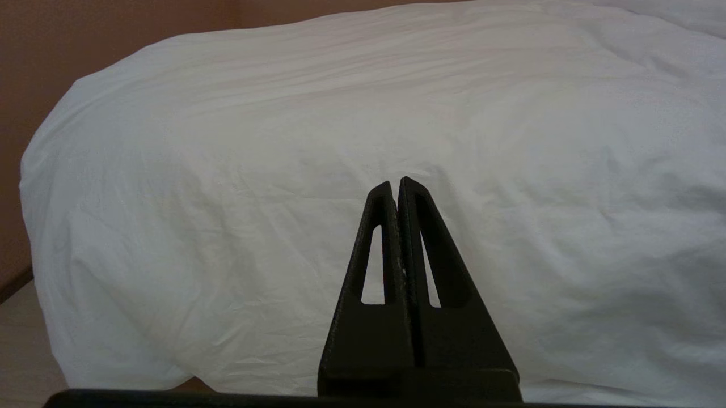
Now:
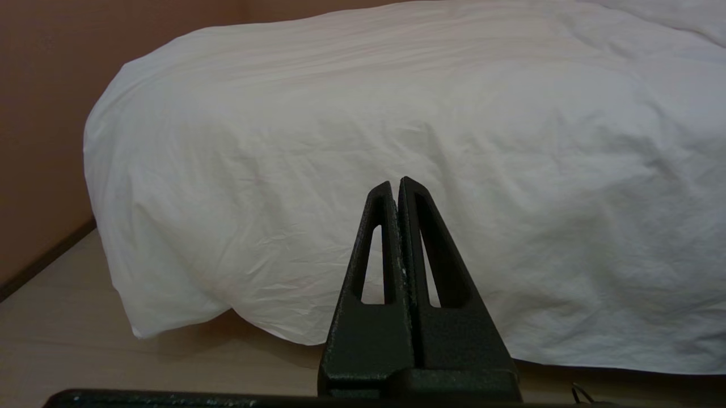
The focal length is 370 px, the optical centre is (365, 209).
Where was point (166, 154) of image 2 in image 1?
[114, 197]
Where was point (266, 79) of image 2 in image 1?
[240, 101]
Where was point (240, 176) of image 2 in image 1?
[203, 227]
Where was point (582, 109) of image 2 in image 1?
[641, 150]
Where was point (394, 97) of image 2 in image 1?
[396, 130]
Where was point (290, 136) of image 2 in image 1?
[266, 178]
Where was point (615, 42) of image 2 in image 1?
[659, 56]
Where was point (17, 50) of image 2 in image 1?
out of view
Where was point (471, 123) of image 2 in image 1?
[496, 165]
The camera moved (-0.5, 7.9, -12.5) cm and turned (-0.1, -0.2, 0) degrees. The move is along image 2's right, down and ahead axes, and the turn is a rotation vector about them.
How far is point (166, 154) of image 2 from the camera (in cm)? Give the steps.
In image 1: (114, 197)
Lens distortion: small
Without the rotation = (114, 197) rotated by (0.1, 0.2, 0) degrees = (116, 196)
Shift in x = 116 - 166 = -50 px
Pixels from centre = 116 - 365 = -249 px
Depth = (focal length × move right - pixels from centre × move ahead) / shift = (370 × (-0.5) - (-249) × (-12.5)) / (-50) = (-185 - 3112.5) / (-50) = -3297.5 / (-50) = 66.0 cm
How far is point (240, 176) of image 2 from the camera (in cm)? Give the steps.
In image 1: (203, 227)
Lens distortion: small
Without the rotation = (203, 227) rotated by (0.1, 0.2, 0) degrees = (205, 226)
Shift in y = 226 - 176 = 50 px
Pixels from centre = 226 - 209 = 17 px
Depth = (focal length × move down - pixels from centre × move ahead) / shift = (370 × 7.9 - 17 × (-12.5)) / 50 = (2923 - (-212.5)) / 50 = 3135.5 / 50 = 62.7 cm
